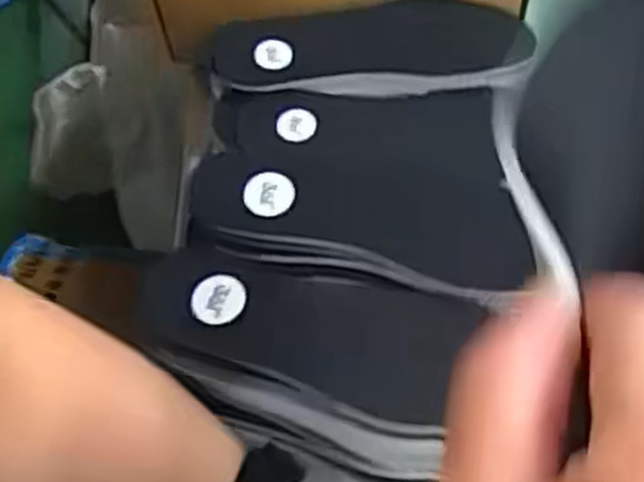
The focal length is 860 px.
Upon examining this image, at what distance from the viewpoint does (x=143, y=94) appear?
3.685 feet

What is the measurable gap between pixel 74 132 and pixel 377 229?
81.8cm

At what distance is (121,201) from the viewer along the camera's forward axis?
3.876 ft

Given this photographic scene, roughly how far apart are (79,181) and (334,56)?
78.4 centimetres

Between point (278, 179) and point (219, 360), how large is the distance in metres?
0.105

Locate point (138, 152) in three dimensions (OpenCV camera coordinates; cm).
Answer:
(-23.6, -11.6, 115.5)

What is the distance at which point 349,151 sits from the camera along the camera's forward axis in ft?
1.709

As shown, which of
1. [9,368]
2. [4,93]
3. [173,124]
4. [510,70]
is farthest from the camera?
[4,93]

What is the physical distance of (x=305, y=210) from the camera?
1.575 feet

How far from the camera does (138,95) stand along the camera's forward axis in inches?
44.29

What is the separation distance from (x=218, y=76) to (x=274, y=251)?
13.3 centimetres

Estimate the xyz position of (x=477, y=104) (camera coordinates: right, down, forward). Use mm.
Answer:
(98, -86, 528)

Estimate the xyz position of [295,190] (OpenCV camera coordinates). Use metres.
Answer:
(-0.014, -0.029, 0.486)

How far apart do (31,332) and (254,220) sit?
0.528 ft

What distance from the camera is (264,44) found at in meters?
0.546

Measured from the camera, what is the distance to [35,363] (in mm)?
348

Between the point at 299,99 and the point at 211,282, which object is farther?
the point at 299,99

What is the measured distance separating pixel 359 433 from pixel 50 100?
884 mm

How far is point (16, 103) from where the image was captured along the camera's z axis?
63.99 inches

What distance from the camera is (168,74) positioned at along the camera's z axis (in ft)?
3.615

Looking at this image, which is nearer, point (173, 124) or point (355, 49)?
point (355, 49)

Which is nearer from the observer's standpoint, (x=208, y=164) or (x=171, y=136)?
(x=208, y=164)

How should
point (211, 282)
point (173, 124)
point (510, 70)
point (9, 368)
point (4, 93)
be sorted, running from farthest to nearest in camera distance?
point (4, 93) > point (173, 124) > point (510, 70) > point (211, 282) > point (9, 368)
